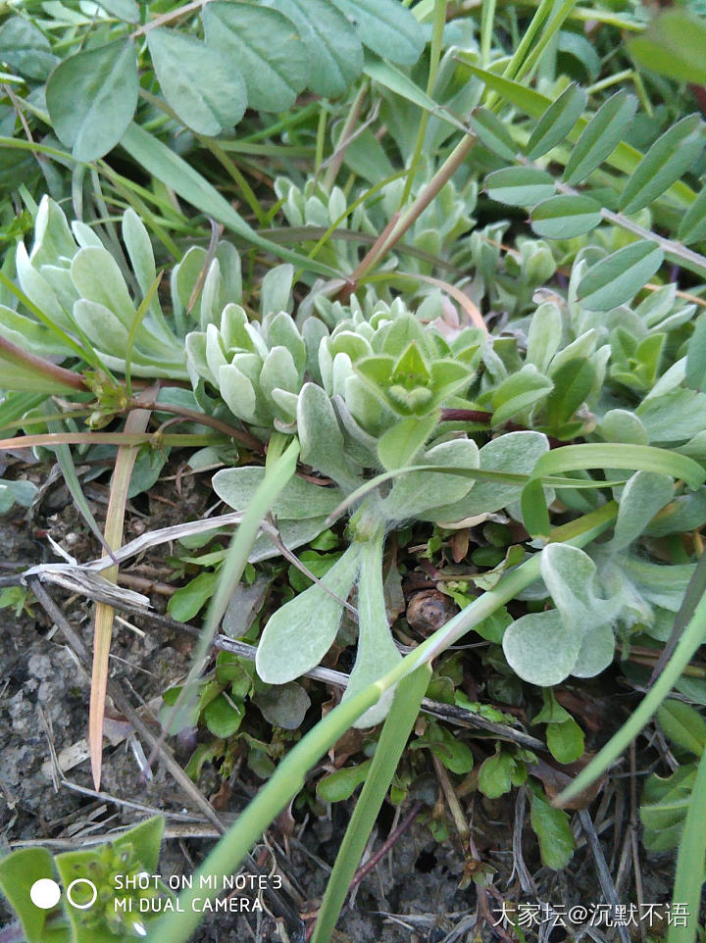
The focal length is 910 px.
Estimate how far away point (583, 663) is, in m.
0.168
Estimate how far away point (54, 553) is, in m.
0.192
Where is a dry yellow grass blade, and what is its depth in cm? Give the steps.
Position in the image: (109, 574)
Opposite edges: (97, 786), (132, 410)
Span in the image = √((132 - 97)² + (786 - 410)²) = 378 px
Actual span ≈ 7.4 cm
Distance = focal length · actual span / span in the image = 910 · 7.4 / 378 = 17.8 cm
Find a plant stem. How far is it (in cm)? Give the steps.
Position in the image: (343, 721)
Opposite edges: (151, 929), (614, 502)
Span in the image = √((614 - 151)² + (929 - 502)²) = 630 px
Actual span ≈ 9.2 cm
Distance = focal length · actual span / span in the image = 910 · 9.2 / 630 = 13.3 cm
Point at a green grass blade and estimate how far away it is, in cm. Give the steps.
Position in the image: (238, 556)
Opposite edges: (168, 729), (291, 441)
Span in the image = √((291 - 168)² + (729 - 441)²) = 313 px
Actual span ≈ 4.8 cm
Distance = focal length · actual span / span in the image = 910 · 4.8 / 313 = 14.0 cm
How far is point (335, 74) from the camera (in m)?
0.190
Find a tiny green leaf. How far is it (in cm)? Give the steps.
Position in the image: (600, 136)
Opposite edges: (567, 182), (630, 95)
Span in the image = √((630 - 567)² + (182 - 95)²) = 107 px
Actual span ≈ 2.1 cm
Distance = focal length · actual span / span in the image = 910 · 2.1 / 107 = 17.9 cm
